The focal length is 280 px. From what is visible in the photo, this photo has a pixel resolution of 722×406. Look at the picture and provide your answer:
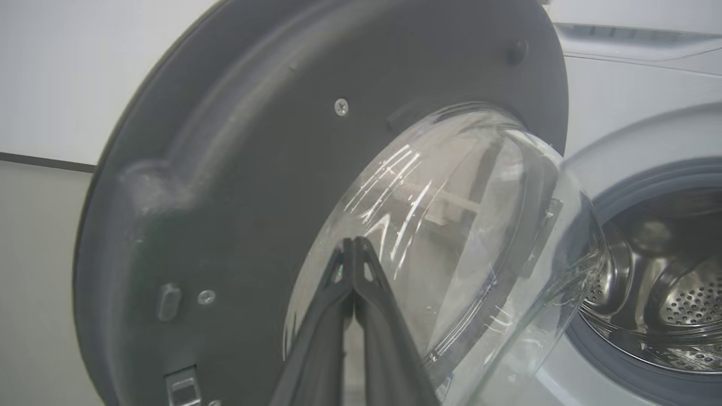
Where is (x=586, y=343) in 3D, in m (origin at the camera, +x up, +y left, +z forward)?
(-0.216, -0.335, 0.398)

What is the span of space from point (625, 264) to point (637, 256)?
0.018 metres

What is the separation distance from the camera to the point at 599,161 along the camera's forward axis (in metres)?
0.312

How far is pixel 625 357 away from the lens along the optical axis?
14.65 inches

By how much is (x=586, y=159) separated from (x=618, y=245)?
6.49 inches

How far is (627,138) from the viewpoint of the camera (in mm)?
299

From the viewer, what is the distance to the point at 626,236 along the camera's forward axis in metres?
0.375

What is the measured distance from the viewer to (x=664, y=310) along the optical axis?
0.355 m

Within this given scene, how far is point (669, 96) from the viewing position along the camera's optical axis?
0.260m

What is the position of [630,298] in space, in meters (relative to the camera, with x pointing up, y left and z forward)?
(-0.144, -0.388, 0.381)

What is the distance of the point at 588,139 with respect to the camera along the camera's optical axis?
1.046 ft

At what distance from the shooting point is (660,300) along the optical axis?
35.8 cm

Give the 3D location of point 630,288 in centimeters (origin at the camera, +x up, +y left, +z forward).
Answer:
(-13.0, -38.6, 38.0)

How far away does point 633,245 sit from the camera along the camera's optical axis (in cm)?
37.4
